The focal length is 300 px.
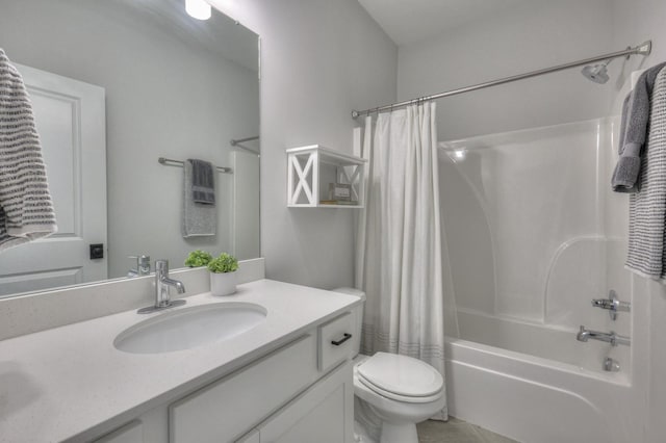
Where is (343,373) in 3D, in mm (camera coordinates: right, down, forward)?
(38, 534, 1043)

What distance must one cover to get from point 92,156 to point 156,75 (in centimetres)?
37

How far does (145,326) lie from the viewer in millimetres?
875

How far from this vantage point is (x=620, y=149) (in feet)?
3.97

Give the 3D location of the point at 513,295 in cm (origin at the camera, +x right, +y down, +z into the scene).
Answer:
(132, 54, 217)

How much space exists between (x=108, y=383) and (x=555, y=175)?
2.55 metres

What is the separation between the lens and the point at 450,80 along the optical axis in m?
2.51

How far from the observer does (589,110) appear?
2002 millimetres

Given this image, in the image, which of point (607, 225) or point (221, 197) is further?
point (607, 225)

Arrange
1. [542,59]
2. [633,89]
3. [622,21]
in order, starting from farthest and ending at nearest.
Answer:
[542,59] > [622,21] > [633,89]

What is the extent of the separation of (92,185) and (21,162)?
0.35 m

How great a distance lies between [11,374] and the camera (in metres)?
0.56

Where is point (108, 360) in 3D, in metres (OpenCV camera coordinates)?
(-0.47, 0.29, 0.62)

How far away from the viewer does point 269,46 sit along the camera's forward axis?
57.1 inches

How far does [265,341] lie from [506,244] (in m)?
2.10

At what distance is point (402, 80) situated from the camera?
2734mm

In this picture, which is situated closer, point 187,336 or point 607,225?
point 187,336

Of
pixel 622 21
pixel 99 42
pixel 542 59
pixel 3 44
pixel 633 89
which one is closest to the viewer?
pixel 3 44

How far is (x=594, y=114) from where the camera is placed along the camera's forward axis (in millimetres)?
1994

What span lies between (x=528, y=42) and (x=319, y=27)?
5.20 feet

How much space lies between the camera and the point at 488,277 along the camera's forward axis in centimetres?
227

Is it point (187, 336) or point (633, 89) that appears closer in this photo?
point (187, 336)

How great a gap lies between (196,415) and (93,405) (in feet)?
0.59
